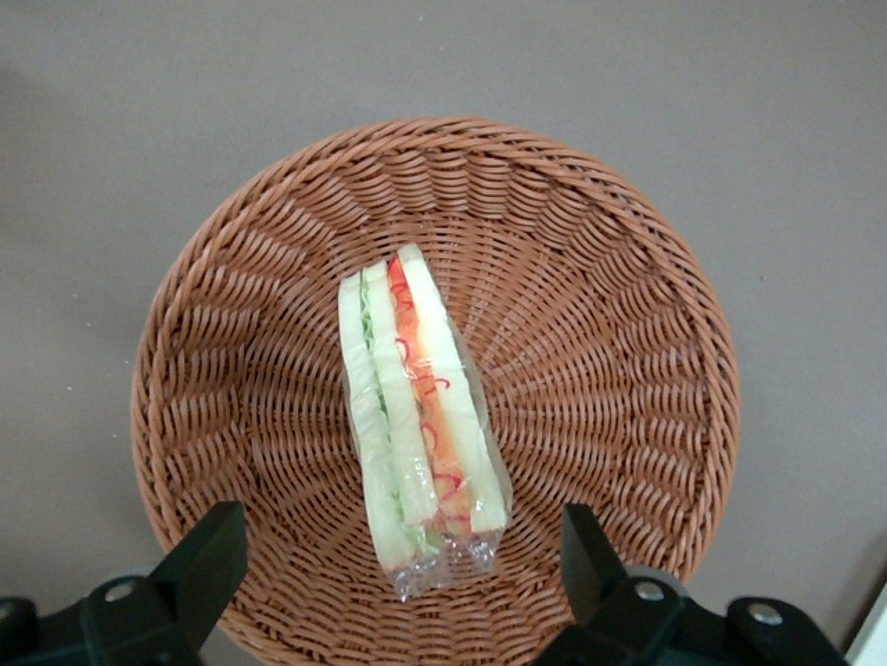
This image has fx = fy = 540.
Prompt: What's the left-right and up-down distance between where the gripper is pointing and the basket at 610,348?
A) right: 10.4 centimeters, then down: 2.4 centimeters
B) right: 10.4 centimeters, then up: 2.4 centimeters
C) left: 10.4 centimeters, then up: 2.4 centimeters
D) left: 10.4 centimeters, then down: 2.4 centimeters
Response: B)

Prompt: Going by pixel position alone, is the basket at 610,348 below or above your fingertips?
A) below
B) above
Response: B)

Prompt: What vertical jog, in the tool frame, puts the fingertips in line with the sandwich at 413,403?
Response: up: 1.9 centimeters

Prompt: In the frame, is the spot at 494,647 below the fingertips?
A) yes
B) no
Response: A)

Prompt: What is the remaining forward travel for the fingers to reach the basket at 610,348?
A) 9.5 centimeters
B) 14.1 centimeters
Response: B)

